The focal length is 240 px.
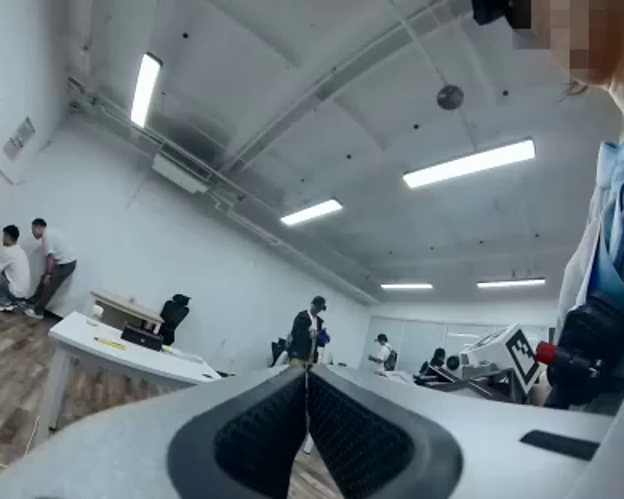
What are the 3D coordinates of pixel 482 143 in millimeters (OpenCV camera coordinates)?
(1984, -1229, 2357)

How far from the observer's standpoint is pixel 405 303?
610.2 cm

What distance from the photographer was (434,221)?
4.088 m

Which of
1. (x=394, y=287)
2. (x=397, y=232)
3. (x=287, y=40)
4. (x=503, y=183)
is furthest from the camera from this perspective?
(x=394, y=287)

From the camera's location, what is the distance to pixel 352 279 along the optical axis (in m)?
6.403

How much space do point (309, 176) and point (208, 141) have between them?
1.717m

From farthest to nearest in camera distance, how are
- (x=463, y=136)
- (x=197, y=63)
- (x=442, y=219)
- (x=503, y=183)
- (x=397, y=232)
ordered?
(x=397, y=232) > (x=442, y=219) > (x=503, y=183) > (x=463, y=136) > (x=197, y=63)

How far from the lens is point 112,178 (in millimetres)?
3108

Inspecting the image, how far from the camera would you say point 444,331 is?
5051 millimetres

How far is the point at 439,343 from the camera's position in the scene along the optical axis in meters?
4.979

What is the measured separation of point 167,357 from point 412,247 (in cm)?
504.0

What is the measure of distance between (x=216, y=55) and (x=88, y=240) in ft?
10.284

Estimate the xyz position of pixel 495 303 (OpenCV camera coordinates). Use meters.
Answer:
(4.008, 1.172, 4.542)

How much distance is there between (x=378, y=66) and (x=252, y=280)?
4.050 metres

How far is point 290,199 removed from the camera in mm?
4664

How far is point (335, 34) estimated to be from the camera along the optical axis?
170.8 cm

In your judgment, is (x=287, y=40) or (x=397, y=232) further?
(x=397, y=232)

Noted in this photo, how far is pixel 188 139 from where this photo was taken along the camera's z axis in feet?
11.372

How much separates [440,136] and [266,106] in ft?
6.958

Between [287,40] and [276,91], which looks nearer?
[287,40]

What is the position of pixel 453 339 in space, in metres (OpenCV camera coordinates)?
(3.158, 2.011, 4.801)

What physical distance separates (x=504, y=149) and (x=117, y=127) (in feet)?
16.865

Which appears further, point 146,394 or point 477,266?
point 477,266
